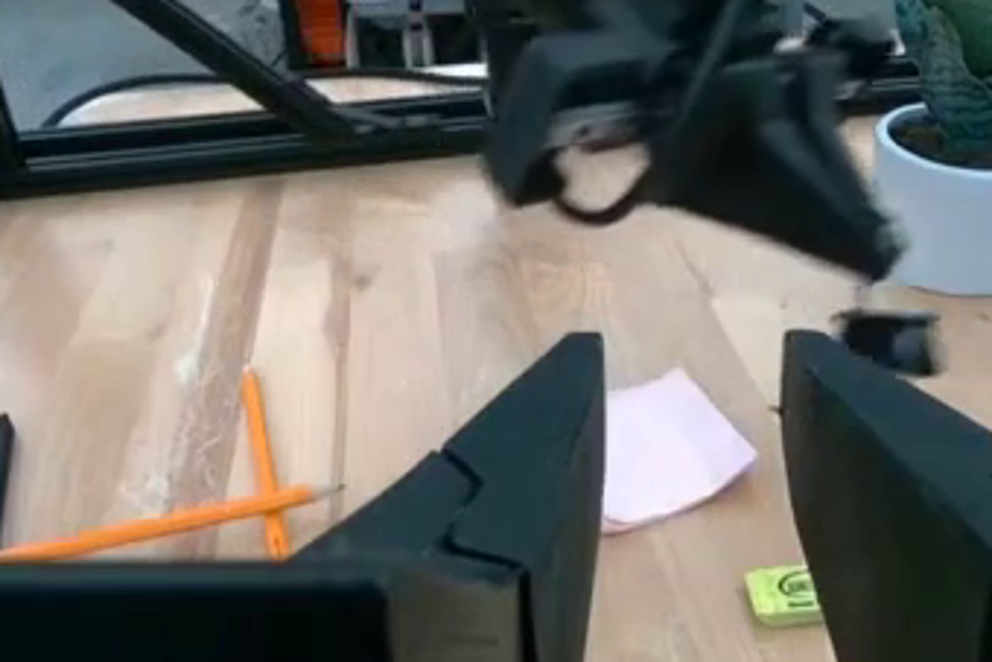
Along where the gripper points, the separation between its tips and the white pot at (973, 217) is 349 millimeters.
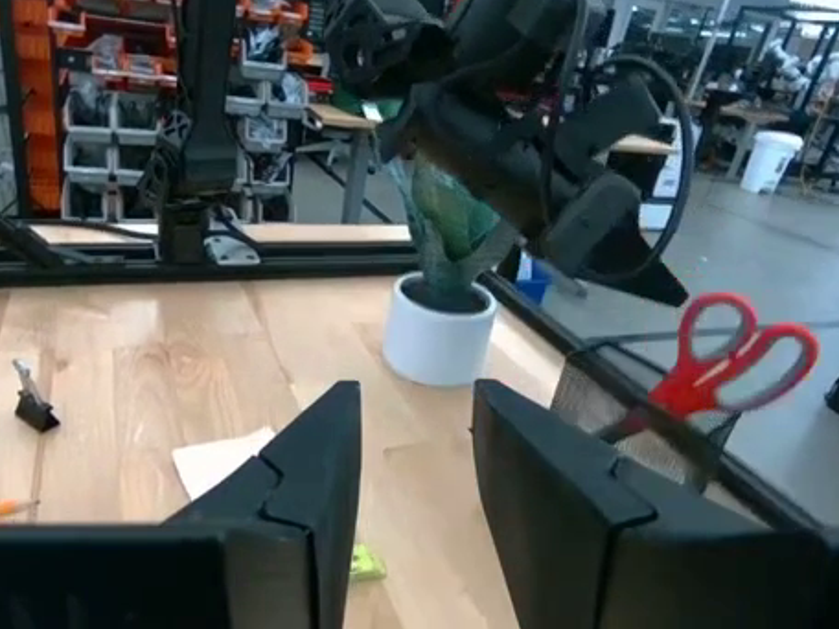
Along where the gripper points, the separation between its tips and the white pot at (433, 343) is 381 millimeters.
